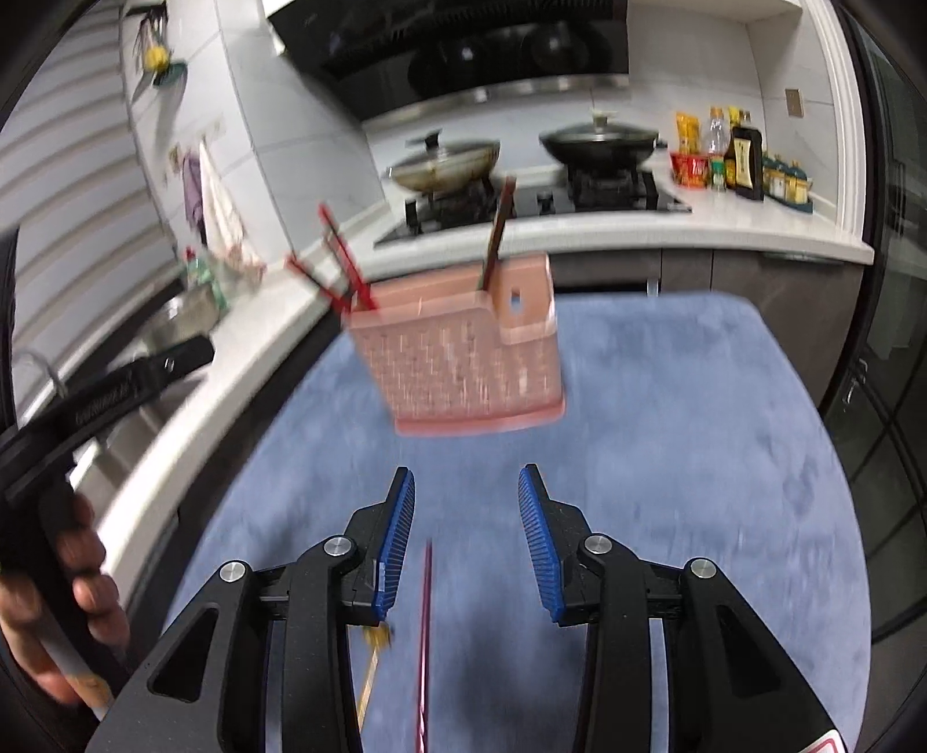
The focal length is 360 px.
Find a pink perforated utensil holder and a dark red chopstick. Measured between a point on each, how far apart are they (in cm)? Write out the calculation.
Pink perforated utensil holder: at (458, 359), depth ~ 31.2 cm
Dark red chopstick: at (426, 589), depth ~ 25.1 cm
Offset across the image ~ 18.5 cm
Depth offset = 31.2 - 25.1 = 6.1 cm
Total distance = sqrt(offset across the image**2 + depth offset**2) = sqrt(18.5**2 + 6.1**2) = 19.5 cm
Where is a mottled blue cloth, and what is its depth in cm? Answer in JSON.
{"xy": [690, 443], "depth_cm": 28.4}
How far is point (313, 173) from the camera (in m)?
0.800
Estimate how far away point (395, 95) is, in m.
0.829
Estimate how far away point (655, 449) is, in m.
0.292
